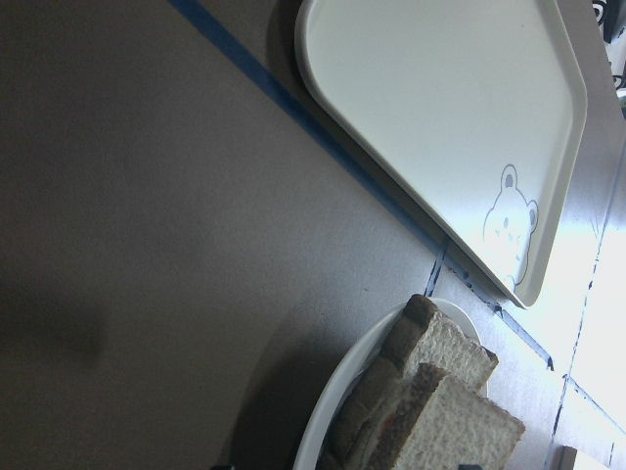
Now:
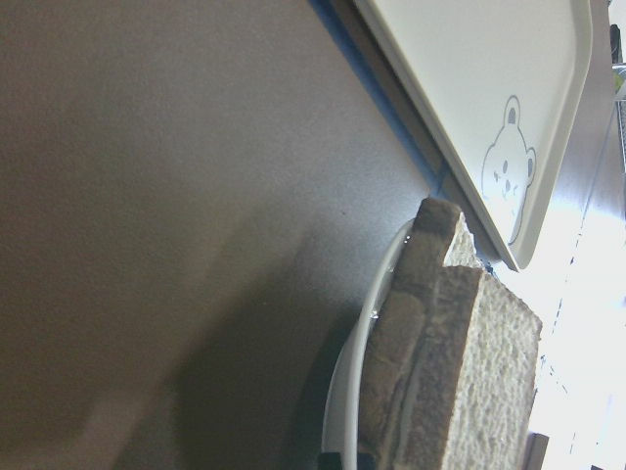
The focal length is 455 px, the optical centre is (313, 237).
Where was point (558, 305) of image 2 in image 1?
[579, 328]
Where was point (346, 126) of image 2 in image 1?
[364, 230]
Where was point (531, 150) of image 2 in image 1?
[532, 202]
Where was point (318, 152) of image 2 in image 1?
[345, 252]
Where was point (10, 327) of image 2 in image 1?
[172, 393]
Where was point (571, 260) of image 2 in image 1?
[590, 285]
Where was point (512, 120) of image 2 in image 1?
[509, 184]
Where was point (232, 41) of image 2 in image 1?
[285, 200]
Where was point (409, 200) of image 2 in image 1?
[418, 269]
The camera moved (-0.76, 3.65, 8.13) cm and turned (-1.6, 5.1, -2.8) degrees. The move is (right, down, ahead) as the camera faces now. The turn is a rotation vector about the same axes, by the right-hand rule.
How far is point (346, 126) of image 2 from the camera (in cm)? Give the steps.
In image 1: (364, 230)
Lens distortion: small
Corrected for the turn = (364, 230) rotated by (1.6, -5.1, 2.8) degrees = (324, 219)
Shift in y = 219 − 126 = 93 px
Pixels from centre = 219 − 237 = -18 px
Depth = (focal length × move down − pixels from centre × move ahead) / shift = (455 × 3.65 − (-18) × 8.13) / 93 = (1660.75 − (-146.34)) / 93 = 1807.09 / 93 = 19.4 cm
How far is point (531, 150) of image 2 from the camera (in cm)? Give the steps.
In image 1: (532, 202)
Lens distortion: small
Corrected for the turn = (532, 202) rotated by (1.6, -5.1, 2.8) degrees = (486, 200)
Shift in y = 200 − 150 = 50 px
Pixels from centre = 200 − 237 = -37 px
Depth = (focal length × move down − pixels from centre × move ahead) / shift = (455 × 3.65 − (-37) × 8.13) / 50 = (1660.75 − (-300.81)) / 50 = 1961.56 / 50 = 39.2 cm
